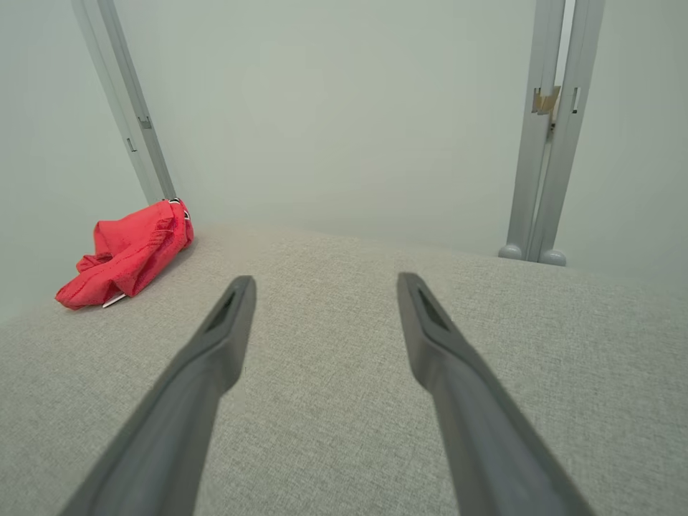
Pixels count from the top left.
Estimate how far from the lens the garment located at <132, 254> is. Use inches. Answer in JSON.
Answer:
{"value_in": 15.2}
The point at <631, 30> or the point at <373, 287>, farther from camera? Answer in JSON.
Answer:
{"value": "point at <631, 30>"}
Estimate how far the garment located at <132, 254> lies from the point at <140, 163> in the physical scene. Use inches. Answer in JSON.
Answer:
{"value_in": 28.2}
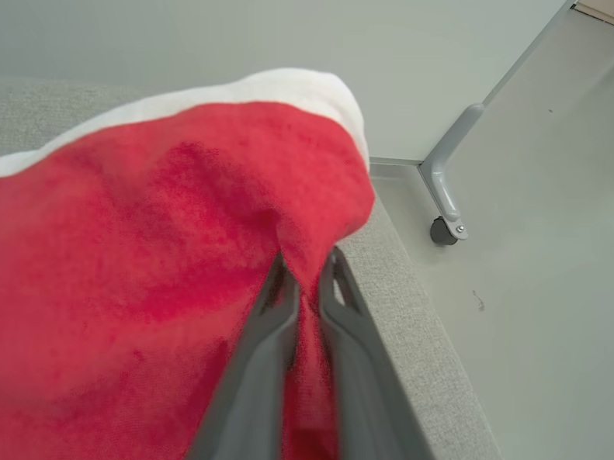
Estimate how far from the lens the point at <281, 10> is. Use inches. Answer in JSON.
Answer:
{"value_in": 20.5}
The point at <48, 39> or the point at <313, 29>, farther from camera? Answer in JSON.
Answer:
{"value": "point at <313, 29>"}
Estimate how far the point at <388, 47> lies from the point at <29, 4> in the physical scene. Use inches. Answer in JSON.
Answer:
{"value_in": 19.9}
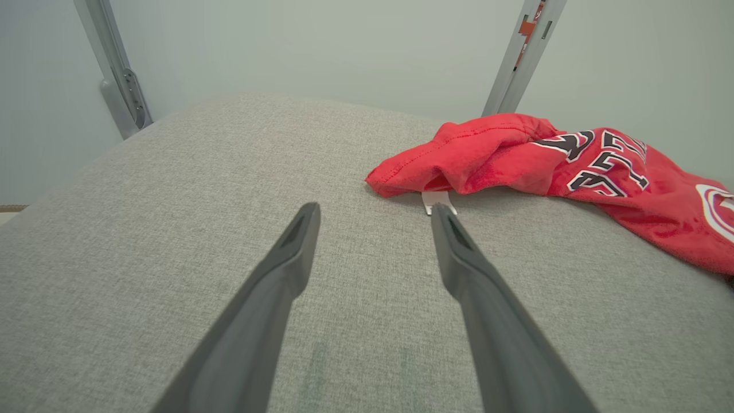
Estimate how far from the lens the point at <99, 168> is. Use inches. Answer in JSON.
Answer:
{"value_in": 10.1}
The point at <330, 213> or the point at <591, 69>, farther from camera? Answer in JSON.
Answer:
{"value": "point at <591, 69>"}
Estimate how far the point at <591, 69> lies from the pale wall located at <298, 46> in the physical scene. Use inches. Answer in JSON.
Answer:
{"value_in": 26.3}
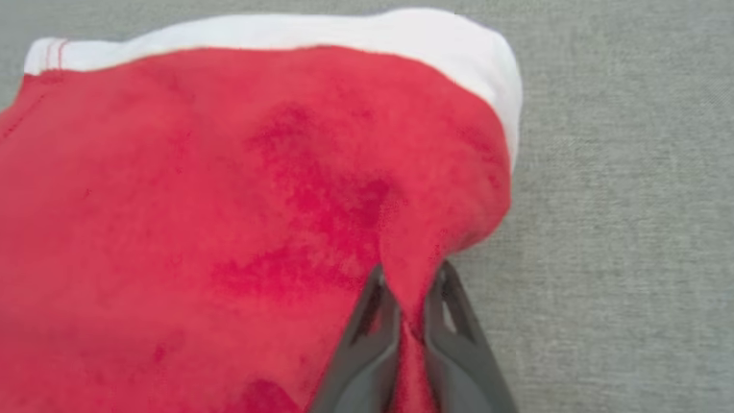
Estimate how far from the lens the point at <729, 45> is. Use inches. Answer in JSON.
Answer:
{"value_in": 7.0}
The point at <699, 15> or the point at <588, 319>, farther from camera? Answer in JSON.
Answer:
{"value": "point at <699, 15>"}
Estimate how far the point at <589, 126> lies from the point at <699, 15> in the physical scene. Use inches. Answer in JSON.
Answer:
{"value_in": 3.1}
